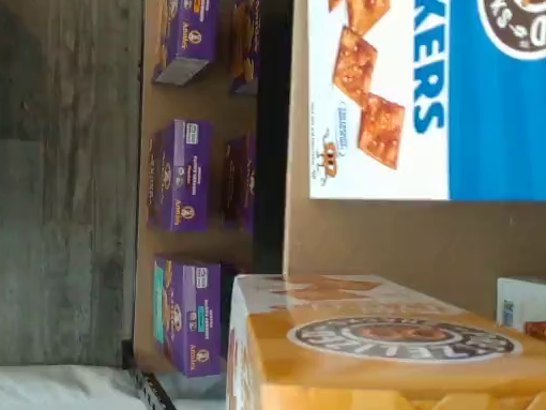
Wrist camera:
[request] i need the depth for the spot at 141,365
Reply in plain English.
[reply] Relative to the camera, the spot at 141,365 sits at a depth of 98.2 centimeters.
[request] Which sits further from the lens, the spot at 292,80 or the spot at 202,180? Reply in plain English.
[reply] Depth comparison of the spot at 202,180 and the spot at 292,80: the farther is the spot at 202,180.
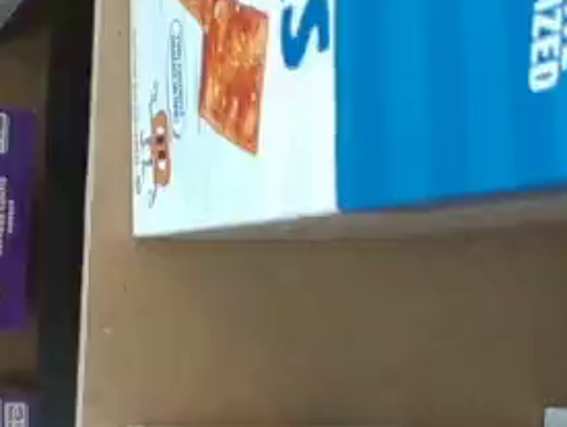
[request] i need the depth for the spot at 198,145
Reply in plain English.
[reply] Relative to the camera, the spot at 198,145 sits at a depth of 26.8 centimeters.
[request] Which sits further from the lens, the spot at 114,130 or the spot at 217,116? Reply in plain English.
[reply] Depth comparison of the spot at 217,116 and the spot at 114,130: the farther is the spot at 114,130.
